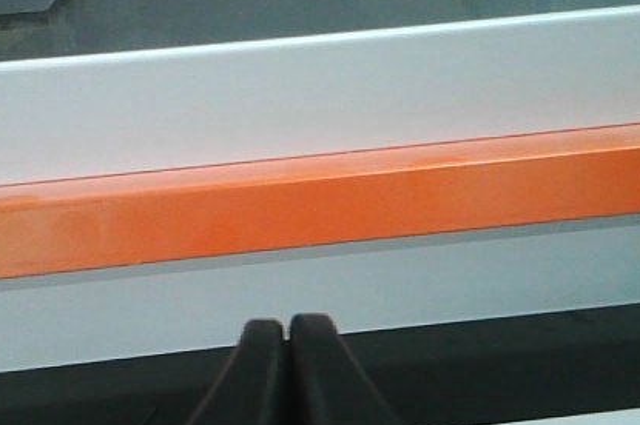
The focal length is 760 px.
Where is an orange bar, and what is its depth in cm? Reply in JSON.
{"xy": [304, 202], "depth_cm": 21.9}
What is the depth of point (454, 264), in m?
0.25
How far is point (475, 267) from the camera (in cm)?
25.0
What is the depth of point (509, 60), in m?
0.23
